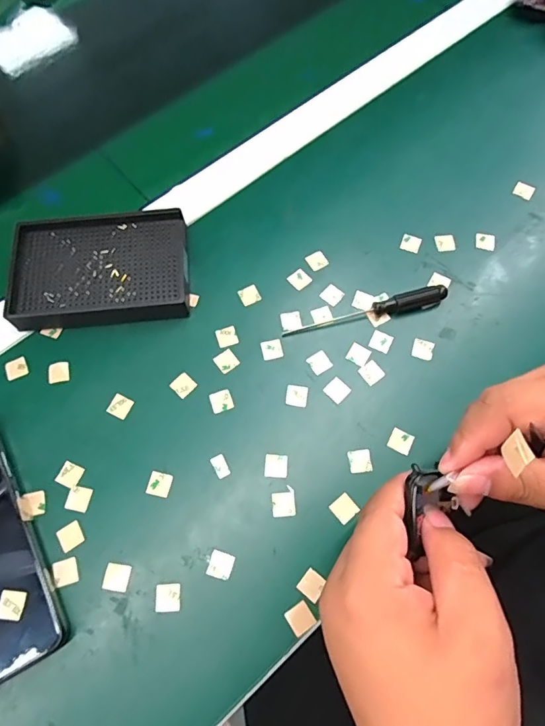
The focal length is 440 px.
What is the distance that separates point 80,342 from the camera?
13.86 inches

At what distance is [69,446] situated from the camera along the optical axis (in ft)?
1.060

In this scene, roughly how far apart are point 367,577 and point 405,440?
14.1cm

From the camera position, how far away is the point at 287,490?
310mm

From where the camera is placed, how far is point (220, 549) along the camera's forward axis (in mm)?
297

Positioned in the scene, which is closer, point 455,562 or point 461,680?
point 461,680

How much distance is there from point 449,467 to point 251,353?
0.173 meters

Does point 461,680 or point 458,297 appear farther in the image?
point 458,297

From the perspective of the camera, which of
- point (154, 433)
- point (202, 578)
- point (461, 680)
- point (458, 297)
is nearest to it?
point (461, 680)

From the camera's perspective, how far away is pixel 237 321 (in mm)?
357

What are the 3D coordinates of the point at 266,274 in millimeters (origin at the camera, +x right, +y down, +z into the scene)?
(-5, -74, 371)

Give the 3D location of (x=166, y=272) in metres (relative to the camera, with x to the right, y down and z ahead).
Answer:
(-0.085, -0.073, 0.357)

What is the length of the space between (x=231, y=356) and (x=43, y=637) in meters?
0.217

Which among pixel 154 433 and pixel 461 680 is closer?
pixel 461 680

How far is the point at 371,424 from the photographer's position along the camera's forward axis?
0.326m

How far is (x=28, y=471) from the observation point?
12.48 inches

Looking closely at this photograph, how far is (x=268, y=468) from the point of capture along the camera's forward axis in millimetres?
315

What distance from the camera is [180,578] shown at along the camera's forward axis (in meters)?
0.291

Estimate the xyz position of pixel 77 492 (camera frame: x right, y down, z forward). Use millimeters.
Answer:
(-137, 91, 312)

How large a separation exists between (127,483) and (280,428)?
11.4cm

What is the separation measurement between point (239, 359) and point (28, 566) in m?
0.197

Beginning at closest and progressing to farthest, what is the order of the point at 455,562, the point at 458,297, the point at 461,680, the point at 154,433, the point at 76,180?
the point at 461,680
the point at 455,562
the point at 154,433
the point at 458,297
the point at 76,180

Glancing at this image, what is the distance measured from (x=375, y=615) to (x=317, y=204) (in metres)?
0.321
